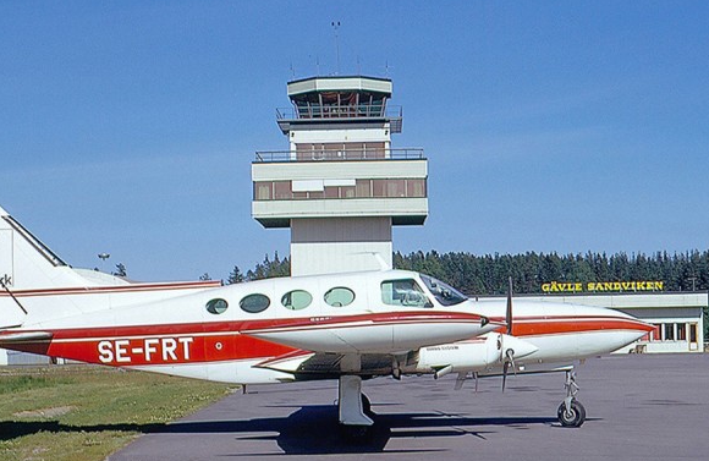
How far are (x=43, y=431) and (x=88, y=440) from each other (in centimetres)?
227

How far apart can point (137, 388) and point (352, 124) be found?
31.4 meters

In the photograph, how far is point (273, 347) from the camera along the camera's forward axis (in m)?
18.5

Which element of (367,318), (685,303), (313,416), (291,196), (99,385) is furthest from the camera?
(685,303)

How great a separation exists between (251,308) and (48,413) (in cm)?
918

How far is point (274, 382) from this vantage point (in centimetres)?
1868

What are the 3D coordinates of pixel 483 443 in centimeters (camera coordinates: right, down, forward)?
(228, 376, 1709)

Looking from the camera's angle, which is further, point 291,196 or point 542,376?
point 291,196

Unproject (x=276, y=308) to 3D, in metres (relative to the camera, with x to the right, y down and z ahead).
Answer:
(-1.46, 1.47, 18.08)

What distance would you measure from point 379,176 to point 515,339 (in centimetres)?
3861

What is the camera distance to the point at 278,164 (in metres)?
57.0

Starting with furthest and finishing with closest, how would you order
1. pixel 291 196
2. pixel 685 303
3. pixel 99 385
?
pixel 685 303 → pixel 291 196 → pixel 99 385

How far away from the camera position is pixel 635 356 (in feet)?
203

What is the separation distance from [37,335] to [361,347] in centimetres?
654

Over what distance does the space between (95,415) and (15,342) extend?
223 inches

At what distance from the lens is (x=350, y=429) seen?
56.7 feet

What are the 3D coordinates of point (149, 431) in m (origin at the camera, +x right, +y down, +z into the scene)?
(-4.30, 4.21, 20.10)

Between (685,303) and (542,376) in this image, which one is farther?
(685,303)

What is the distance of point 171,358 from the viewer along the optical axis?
18.5m

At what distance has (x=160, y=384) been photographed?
3661 centimetres

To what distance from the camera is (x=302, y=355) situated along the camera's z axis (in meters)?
18.1

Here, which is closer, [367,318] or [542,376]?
[367,318]

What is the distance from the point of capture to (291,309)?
59.0 ft
